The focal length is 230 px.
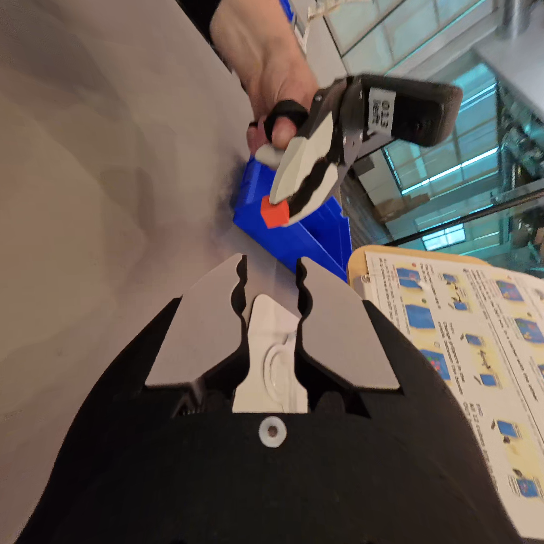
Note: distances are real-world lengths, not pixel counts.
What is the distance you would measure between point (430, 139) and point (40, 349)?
363mm

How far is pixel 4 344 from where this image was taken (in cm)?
16.2

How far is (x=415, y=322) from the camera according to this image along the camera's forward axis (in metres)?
0.282

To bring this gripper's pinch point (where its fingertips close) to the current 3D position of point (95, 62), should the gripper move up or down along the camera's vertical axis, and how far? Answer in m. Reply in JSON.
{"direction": "up", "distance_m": 0.251}

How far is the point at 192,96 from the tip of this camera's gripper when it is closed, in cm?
43.6

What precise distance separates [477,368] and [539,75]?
4.612 meters

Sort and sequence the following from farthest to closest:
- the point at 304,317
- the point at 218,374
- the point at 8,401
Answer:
1. the point at 8,401
2. the point at 304,317
3. the point at 218,374

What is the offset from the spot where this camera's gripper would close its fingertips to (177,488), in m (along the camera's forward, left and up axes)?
(-0.103, 0.018, -0.048)

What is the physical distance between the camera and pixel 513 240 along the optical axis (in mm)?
4564

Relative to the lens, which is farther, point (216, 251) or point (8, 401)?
point (216, 251)

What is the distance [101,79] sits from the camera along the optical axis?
282 mm

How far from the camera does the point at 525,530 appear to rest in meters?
0.189

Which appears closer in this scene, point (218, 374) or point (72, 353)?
point (218, 374)

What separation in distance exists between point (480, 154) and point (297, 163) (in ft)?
22.909

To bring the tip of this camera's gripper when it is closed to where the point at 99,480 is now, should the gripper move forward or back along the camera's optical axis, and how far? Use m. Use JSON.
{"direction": "back", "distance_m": 0.102}

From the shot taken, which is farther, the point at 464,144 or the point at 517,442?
the point at 464,144

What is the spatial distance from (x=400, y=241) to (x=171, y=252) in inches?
74.03

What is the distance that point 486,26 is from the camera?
3447 mm

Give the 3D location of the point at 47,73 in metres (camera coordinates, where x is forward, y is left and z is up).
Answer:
(0.237, 0.233, 0.206)

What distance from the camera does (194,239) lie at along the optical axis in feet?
1.056

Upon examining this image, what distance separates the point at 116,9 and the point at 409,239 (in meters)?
1.895

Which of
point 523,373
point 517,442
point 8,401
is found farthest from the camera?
point 523,373

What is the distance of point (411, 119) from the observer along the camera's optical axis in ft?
0.667

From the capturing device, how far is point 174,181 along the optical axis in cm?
32.4

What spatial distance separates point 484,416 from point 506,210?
250.31 inches

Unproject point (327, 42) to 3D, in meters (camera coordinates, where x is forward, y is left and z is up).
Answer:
(3.782, -0.927, 3.806)

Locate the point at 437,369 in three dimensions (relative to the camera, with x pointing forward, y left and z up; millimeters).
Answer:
(254, -184, -108)
